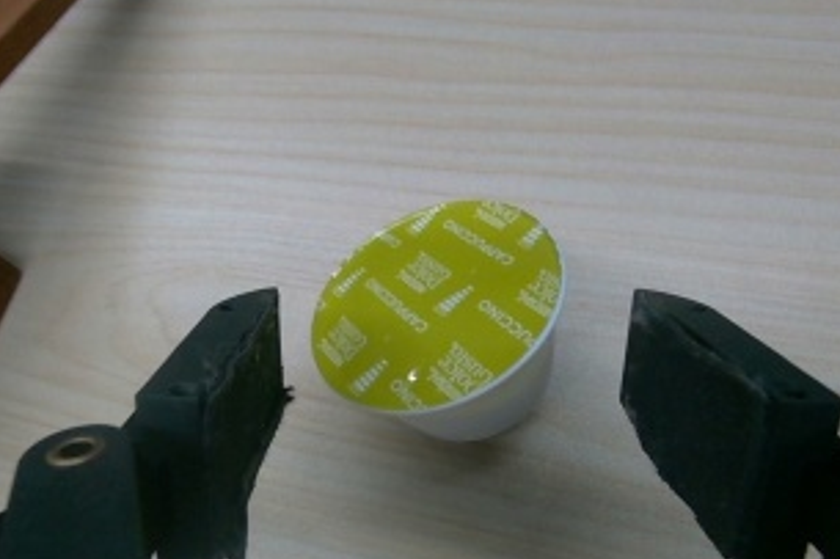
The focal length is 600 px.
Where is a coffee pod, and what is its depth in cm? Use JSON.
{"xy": [444, 323], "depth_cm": 9.8}
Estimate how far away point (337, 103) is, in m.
0.189
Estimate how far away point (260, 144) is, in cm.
18.5
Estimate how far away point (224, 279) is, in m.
0.167
